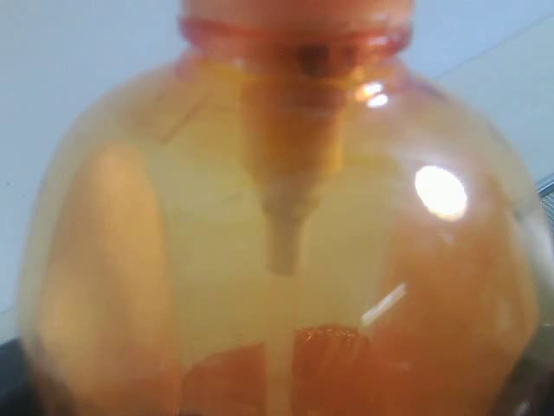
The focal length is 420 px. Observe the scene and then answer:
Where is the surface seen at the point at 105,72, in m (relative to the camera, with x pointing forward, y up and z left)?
(0.345, 0.093, 0.137)

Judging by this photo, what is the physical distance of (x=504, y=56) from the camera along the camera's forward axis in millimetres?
432

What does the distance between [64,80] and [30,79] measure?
0.077ft

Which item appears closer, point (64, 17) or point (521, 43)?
point (64, 17)

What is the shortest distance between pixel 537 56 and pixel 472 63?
58 mm

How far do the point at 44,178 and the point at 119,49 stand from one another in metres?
0.134

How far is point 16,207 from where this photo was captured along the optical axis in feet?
1.267

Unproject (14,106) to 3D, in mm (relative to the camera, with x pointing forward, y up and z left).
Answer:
(339, 65, 205)

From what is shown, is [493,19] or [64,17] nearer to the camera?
[64,17]

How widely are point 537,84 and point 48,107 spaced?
0.418 meters

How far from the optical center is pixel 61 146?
0.367 metres

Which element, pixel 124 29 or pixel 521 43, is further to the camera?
pixel 521 43

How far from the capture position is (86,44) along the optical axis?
330 millimetres

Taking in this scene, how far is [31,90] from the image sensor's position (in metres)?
0.336

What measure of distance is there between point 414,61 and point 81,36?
0.301m

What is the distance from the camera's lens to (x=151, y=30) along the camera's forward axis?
0.337m

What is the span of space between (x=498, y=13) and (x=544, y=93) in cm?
10.2

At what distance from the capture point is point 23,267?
1.374 feet

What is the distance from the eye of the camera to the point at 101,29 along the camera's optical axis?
327 millimetres

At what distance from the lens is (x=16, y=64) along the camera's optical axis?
323mm

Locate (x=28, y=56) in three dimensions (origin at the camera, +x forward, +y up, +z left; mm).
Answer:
(323, 99, 184)
